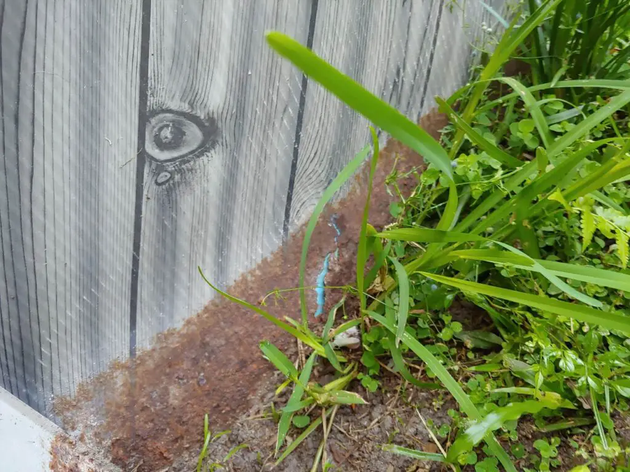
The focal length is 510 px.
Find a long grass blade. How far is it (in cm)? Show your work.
Position in the image: (364, 225)
Edge pixels: (360, 308), (373, 128)
Size in the image = sqrt((373 - 360)^2 + (308 - 128)^2) = 180 px
True size: about 9.6 cm
Distance from the camera = focal length * true size / size in the image = 510 * 9.6 / 180 = 27.2 cm
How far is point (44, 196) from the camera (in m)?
0.286
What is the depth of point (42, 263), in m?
0.290
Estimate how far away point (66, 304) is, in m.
0.295
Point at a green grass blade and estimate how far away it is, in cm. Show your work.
Position in the image: (472, 237)
Edge pixels: (378, 233), (601, 303)
Size in the image = sqrt((601 - 378)^2 + (303 - 233)^2) = 234 px
True size: about 11.8 cm
Distance from the camera = focal length * true size / size in the image = 510 * 11.8 / 234 = 25.7 cm
